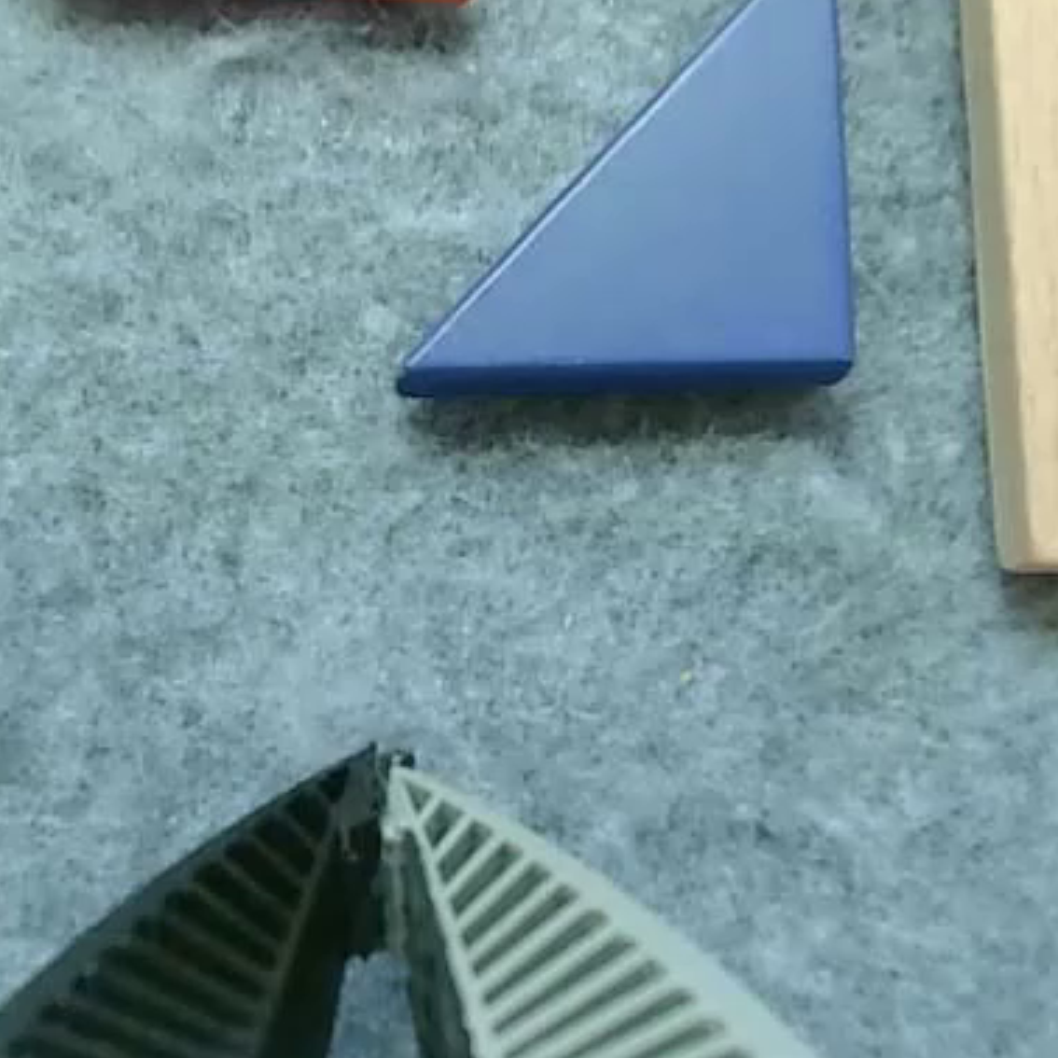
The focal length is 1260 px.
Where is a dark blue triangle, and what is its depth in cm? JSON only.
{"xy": [681, 239], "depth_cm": 12.9}
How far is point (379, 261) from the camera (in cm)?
14.1
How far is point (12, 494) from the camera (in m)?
0.140
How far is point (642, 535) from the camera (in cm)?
13.6
